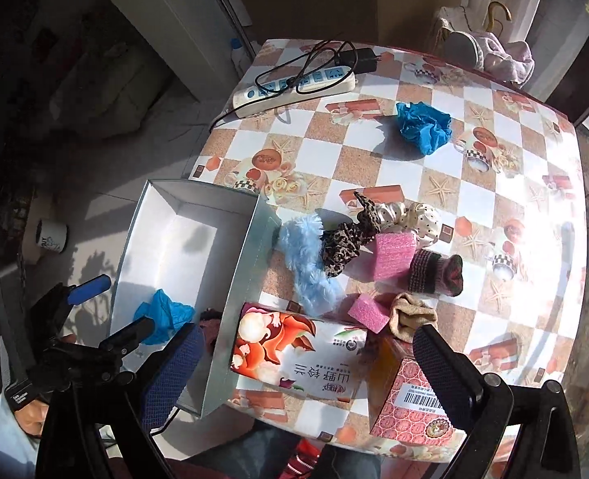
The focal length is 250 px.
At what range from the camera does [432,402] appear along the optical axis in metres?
0.150

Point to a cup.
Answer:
(51, 237)

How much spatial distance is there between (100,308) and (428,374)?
167.3cm

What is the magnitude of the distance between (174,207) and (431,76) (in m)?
0.554

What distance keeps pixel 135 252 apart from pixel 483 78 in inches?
29.23

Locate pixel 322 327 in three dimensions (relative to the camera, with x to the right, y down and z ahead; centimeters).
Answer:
(3.1, 9.9, 27.1)

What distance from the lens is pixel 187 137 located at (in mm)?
1210

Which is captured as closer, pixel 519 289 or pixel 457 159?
pixel 519 289

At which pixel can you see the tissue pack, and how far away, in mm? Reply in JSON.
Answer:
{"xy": [298, 360], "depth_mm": 264}

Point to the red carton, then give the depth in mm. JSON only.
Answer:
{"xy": [415, 413], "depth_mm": 152}

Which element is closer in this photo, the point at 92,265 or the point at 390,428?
the point at 390,428

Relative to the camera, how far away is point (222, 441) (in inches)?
32.97

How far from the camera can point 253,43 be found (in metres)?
0.846

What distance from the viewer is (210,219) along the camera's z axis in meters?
0.402

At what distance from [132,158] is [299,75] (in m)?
1.445

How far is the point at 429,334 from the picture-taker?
92 mm

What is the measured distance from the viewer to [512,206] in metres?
0.293

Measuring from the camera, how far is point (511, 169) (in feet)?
0.994

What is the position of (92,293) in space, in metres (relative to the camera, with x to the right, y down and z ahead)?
(-0.227, 0.055, 0.210)

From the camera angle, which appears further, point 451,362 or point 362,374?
point 362,374
